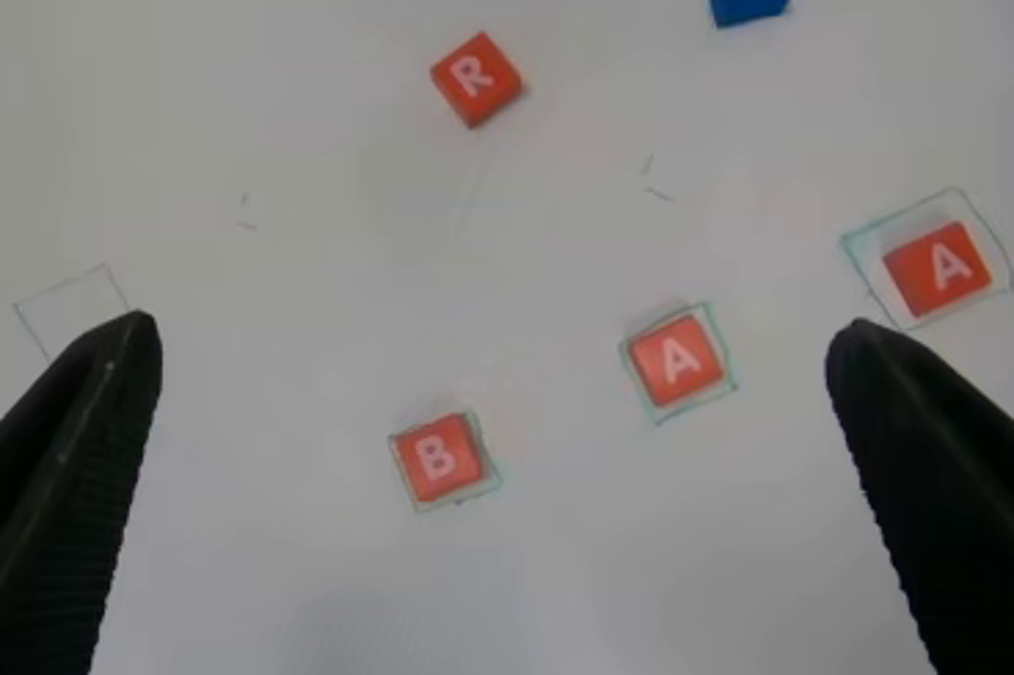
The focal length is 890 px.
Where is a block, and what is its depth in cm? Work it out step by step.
Pixel: (475, 75)
Edge pixels: (454, 50), (500, 109)
Size in the image = sqrt((500 - 454)**2 + (109 - 50)**2) = 75 px
True size ~ 3.4 cm
Depth = focal length * true size / size in the image = 890 * 3.4 / 75 = 40.3 cm
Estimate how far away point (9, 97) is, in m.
0.434
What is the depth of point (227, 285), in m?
0.413
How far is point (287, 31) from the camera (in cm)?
42.4
